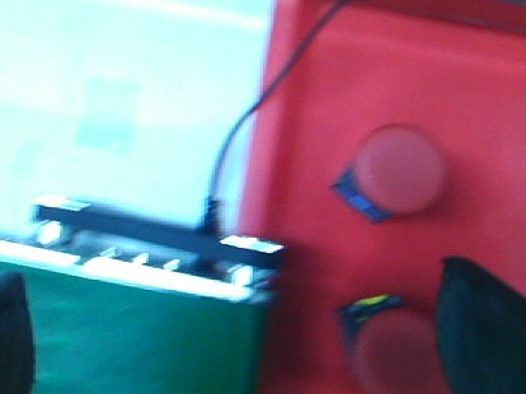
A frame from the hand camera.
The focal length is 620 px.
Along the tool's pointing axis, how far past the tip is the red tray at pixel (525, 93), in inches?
8.9 inches more.
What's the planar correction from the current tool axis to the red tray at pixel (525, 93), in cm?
It's 15.3 centimetres right and 2.2 centimetres down.
